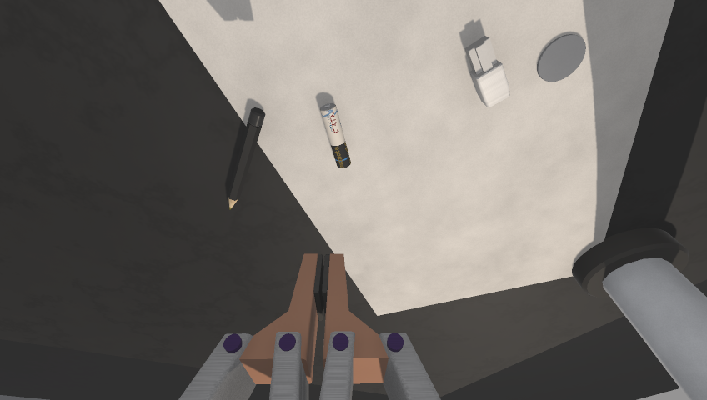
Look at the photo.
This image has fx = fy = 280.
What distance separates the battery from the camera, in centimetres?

The z-distance from the camera to the battery is 18.1 cm.

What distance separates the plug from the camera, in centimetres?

The z-distance from the camera to the plug is 15.5 cm.

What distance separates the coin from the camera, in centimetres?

The z-distance from the camera to the coin is 16.1 cm.

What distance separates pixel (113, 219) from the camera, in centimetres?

The z-distance from the camera to pixel (113, 219) is 24.4 cm.

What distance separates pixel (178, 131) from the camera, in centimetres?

The z-distance from the camera to pixel (178, 131) is 19.1 cm.

